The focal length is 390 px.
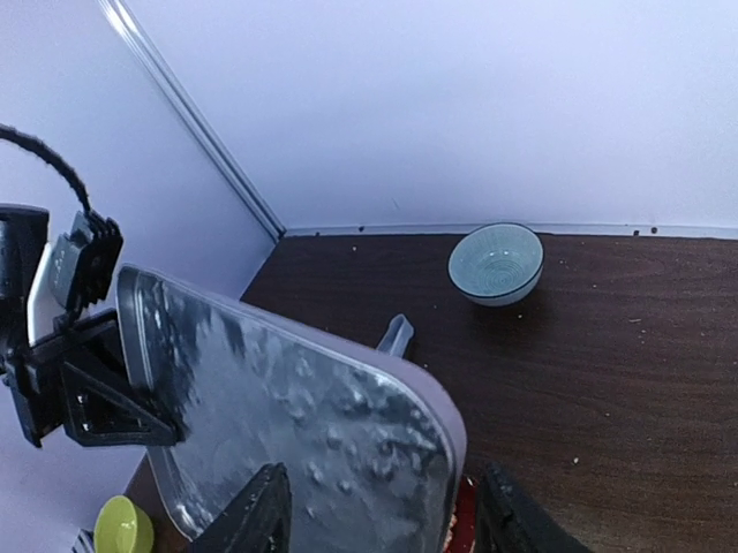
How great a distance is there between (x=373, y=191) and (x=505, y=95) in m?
0.279

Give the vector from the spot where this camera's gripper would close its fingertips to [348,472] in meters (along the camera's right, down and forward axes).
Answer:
(-0.009, 0.000, 0.006)

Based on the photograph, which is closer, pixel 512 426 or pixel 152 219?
pixel 512 426

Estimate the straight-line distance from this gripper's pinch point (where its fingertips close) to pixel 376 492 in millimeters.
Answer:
4

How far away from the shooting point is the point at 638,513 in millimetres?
235

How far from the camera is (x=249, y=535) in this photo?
2.51 inches

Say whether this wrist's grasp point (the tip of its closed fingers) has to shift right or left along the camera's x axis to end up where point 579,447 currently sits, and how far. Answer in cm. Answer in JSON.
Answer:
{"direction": "right", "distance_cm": 18.6}

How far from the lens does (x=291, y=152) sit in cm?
62.6

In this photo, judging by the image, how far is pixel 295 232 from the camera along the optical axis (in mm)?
787

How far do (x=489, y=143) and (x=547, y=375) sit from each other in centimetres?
28.8

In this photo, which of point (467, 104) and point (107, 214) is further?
point (107, 214)

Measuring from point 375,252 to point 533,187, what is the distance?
10.31 inches

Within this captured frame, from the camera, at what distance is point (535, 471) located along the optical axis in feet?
1.003

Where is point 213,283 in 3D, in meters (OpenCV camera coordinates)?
(-0.307, 0.019, 0.706)

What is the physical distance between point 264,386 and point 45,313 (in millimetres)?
169

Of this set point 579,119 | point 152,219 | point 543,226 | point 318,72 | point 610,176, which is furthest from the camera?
point 152,219

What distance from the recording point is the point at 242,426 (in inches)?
5.25

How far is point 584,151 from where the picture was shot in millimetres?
408

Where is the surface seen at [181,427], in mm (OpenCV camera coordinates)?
(-99, 79, 175)

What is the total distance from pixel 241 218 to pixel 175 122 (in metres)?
0.236

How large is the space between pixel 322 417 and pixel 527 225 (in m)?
0.498

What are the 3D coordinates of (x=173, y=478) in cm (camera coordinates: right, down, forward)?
(-12.4, 12.6, 19.6)

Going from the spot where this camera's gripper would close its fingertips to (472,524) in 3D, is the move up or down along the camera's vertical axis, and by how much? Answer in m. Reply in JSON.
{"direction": "down", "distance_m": 0.169}

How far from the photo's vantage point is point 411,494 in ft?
0.283

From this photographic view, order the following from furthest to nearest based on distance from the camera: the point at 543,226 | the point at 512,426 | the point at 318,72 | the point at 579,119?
the point at 543,226, the point at 318,72, the point at 579,119, the point at 512,426

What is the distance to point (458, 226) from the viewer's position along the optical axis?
58.2 cm

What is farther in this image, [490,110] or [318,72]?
[318,72]
